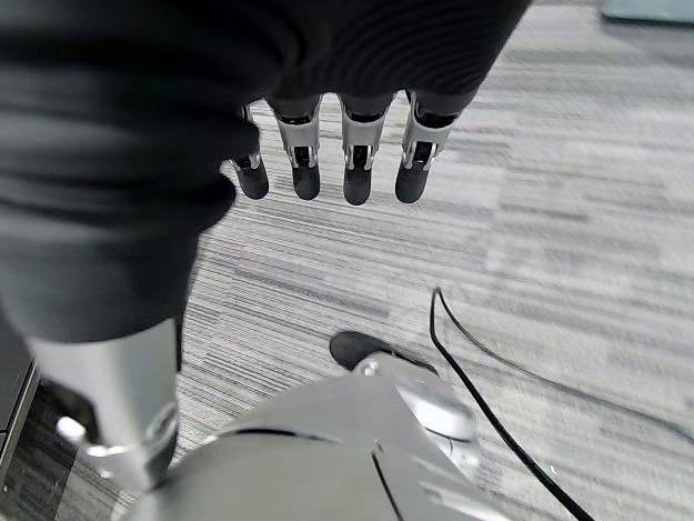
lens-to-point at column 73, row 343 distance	63 millimeters.
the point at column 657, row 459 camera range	472 millimeters.
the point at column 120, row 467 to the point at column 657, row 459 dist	652 millimeters.
